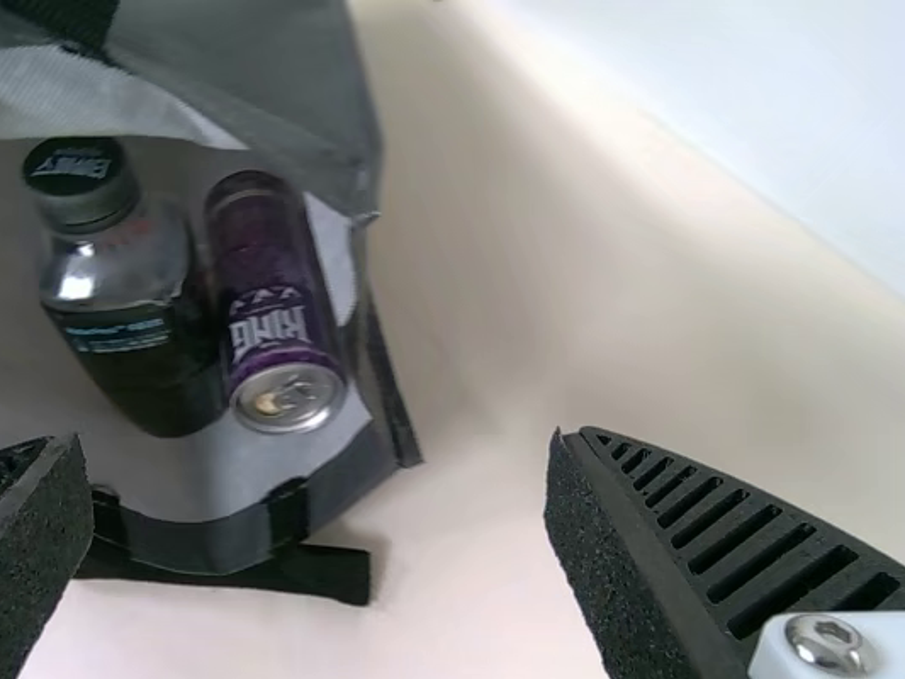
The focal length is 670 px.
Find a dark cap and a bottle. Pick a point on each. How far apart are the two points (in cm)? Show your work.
Dark cap: at (80, 177), depth ~ 26.1 cm
Bottle: at (121, 287), depth ~ 28.3 cm
Gap across the image ~ 4.0 cm
Depth gap = 28.3 - 26.1 = 2.2 cm
Distance = sqrt(gap across the image**2 + depth gap**2) = sqrt(4.0**2 + 2.2**2) = 4.6 cm
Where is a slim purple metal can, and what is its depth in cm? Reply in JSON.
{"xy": [281, 340], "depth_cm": 31.2}
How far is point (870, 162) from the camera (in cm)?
30.9
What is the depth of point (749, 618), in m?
0.071
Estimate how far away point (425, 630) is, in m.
0.315
